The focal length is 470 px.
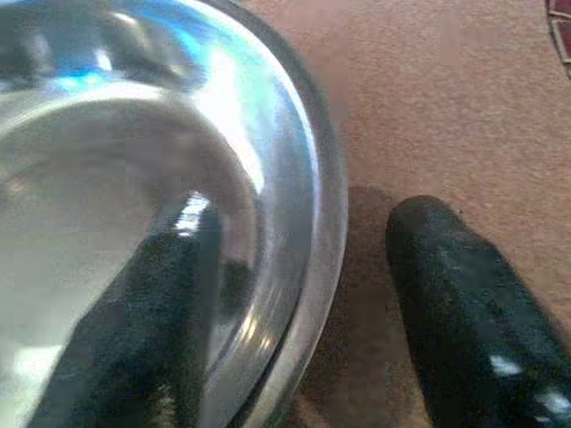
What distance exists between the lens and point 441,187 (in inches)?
4.63

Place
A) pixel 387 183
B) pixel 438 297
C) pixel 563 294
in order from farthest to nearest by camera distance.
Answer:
pixel 387 183 → pixel 563 294 → pixel 438 297

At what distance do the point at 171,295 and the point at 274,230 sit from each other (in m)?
0.053

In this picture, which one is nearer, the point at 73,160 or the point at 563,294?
the point at 563,294

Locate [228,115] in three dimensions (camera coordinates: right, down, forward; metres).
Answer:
(-0.017, -0.029, 0.137)

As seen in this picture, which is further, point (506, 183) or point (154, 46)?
point (154, 46)

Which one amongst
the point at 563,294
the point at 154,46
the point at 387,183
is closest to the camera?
the point at 563,294

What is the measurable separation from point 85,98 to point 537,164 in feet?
0.454

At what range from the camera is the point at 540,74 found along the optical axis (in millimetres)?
130

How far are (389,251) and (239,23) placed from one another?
0.071 m

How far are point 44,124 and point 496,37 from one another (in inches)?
5.79

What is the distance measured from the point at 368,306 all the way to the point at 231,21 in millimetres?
82

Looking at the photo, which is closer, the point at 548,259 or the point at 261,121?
the point at 548,259

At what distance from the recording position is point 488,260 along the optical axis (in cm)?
7.5

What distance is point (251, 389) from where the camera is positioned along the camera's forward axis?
84 mm

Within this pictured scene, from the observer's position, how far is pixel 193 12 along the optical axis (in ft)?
0.423

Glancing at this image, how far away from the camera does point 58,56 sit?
0.486 ft

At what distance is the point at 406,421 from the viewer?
0.093m

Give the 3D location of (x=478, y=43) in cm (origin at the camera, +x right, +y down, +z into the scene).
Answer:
(5.8, -5.1, 13.9)

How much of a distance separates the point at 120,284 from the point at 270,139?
6.5cm

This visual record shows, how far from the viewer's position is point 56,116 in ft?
0.510

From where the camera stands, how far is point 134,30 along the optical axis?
0.140 m

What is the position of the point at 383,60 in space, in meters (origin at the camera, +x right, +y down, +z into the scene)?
(0.030, -0.047, 0.142)
